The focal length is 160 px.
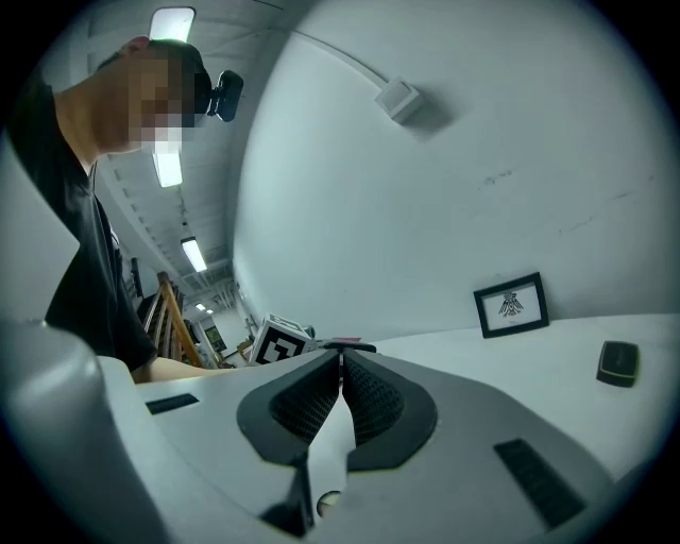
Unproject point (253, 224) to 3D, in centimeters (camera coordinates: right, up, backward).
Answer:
(-73.4, 38.5, -122.1)

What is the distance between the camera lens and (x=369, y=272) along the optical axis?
53.9 cm

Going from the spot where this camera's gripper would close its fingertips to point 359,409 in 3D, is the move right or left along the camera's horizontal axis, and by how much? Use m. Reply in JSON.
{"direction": "right", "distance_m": 0.018}

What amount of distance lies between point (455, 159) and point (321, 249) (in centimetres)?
55.3

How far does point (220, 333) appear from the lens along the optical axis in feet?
12.56

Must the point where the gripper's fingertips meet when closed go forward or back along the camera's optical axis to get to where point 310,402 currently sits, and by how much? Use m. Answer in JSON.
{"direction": "back", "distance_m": 0.032}

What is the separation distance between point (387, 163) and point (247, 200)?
124.3 cm

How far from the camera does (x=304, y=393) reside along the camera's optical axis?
7.1 centimetres

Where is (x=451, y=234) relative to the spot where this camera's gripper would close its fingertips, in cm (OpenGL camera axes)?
(25.9, 13.7, -21.6)

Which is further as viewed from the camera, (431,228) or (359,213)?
(359,213)

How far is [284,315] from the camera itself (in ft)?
4.70

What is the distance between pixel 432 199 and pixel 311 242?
0.52 m

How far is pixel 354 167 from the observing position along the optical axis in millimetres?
431

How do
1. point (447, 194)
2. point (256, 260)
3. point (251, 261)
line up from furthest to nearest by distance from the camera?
1. point (251, 261)
2. point (256, 260)
3. point (447, 194)

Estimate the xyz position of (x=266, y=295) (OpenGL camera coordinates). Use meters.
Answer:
(-0.834, -0.281, -1.681)

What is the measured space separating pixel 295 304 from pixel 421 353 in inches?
35.87

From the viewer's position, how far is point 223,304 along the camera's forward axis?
3953 mm

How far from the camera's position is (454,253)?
332 millimetres

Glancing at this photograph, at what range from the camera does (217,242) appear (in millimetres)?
2546

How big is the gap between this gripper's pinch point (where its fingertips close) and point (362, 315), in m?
0.56

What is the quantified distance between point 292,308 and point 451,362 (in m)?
1.10

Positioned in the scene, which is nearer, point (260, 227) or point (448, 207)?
point (448, 207)

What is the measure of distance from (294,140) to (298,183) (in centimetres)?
18.7

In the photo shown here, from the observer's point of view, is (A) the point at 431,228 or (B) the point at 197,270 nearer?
(A) the point at 431,228

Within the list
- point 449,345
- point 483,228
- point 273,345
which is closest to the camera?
point 273,345

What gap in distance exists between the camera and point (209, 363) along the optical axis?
2209 mm

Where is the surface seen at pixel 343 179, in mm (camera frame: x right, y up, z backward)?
(8, 294, -474)
